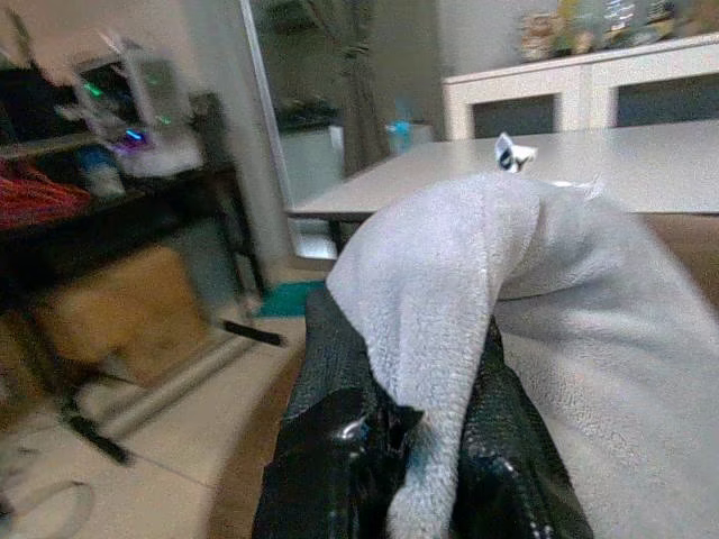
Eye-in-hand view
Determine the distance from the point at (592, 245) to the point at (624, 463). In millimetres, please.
~47 millimeters
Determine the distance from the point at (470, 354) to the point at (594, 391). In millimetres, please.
~57 millimeters
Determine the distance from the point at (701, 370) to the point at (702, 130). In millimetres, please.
~998 millimeters
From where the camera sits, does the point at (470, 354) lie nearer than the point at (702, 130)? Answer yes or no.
Yes
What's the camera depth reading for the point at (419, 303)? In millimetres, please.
~66 millimeters
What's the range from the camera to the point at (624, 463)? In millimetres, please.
~91 millimeters
